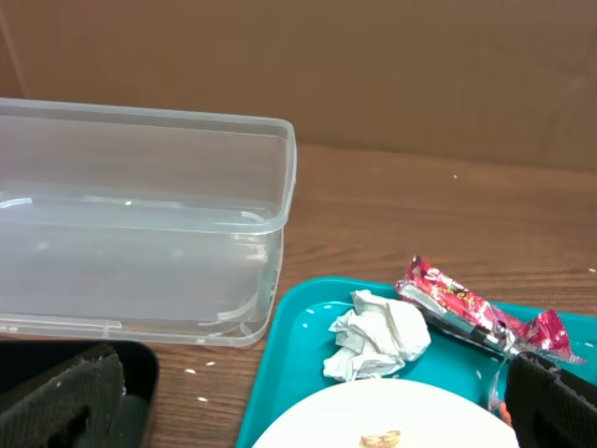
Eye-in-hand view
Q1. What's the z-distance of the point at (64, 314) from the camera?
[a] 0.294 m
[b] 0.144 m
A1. a

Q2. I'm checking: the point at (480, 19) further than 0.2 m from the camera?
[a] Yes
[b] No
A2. a

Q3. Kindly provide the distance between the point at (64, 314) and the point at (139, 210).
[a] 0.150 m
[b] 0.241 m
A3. a

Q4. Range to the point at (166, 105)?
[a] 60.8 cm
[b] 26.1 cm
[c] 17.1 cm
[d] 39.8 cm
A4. a

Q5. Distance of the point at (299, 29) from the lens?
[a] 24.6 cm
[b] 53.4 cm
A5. b

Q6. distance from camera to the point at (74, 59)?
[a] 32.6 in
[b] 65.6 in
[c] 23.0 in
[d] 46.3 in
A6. c

